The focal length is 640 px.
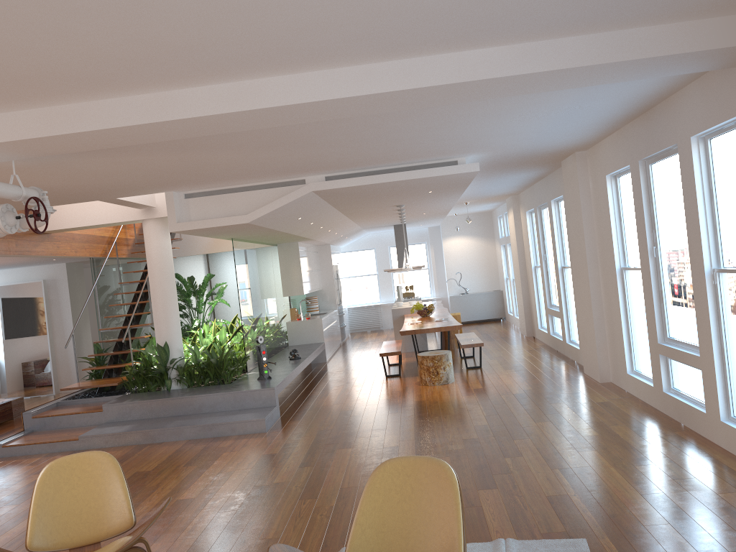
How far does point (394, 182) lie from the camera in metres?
6.95

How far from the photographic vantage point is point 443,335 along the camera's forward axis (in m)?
11.6

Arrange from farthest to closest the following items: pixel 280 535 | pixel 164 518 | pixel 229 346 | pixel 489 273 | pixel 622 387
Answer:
pixel 489 273 → pixel 229 346 → pixel 622 387 → pixel 164 518 → pixel 280 535

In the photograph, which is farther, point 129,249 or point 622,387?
point 129,249

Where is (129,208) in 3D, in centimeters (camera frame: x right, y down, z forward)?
(-305, -86, 815)

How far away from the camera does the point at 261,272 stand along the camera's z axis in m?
10.4

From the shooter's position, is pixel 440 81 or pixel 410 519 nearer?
pixel 410 519

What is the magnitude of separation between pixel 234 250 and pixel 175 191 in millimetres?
2021

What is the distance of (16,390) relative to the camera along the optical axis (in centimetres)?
1153

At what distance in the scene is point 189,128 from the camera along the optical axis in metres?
3.99

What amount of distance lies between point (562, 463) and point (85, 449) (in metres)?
5.08

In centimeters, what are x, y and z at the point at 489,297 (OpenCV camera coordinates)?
(297, 52, 1564)

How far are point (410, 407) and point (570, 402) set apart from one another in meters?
1.75

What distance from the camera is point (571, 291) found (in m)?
9.17

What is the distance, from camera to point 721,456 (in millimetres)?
4601

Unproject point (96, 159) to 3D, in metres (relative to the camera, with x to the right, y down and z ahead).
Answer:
(-2.12, -0.91, 4.97)

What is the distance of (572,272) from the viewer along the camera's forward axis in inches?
341

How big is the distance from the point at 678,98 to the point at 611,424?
2.82 meters

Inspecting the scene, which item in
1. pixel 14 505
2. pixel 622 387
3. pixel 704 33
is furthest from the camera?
pixel 622 387

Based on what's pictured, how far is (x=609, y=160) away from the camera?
21.7ft

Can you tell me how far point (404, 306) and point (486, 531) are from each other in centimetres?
850

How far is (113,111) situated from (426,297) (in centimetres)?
1346

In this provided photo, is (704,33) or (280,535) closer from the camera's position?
(704,33)
